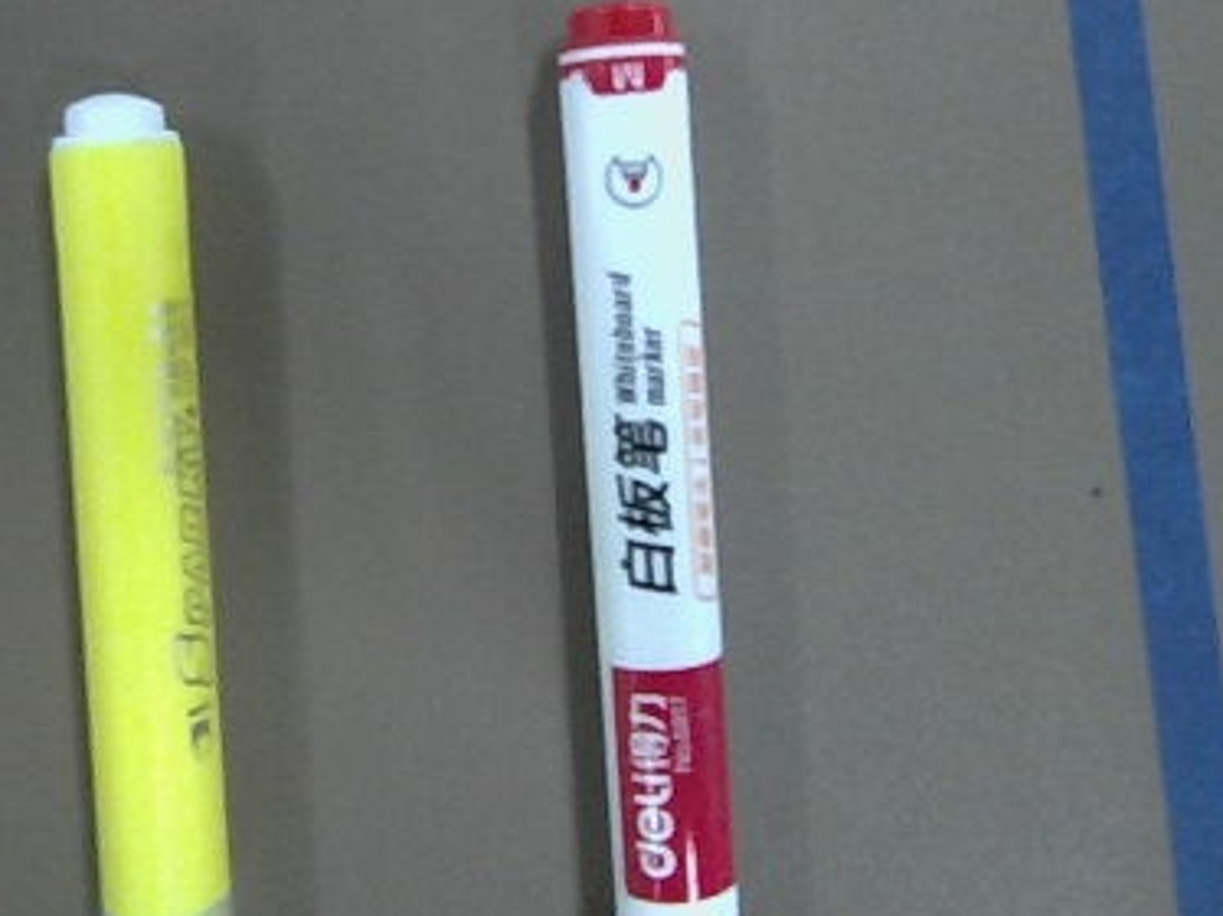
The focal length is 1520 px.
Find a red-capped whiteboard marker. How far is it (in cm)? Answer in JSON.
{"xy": [619, 70], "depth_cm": 18.5}
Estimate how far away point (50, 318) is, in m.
0.193
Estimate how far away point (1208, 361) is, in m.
0.202
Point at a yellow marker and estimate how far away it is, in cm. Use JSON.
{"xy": [119, 178], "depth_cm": 18.1}
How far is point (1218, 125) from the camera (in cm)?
20.2
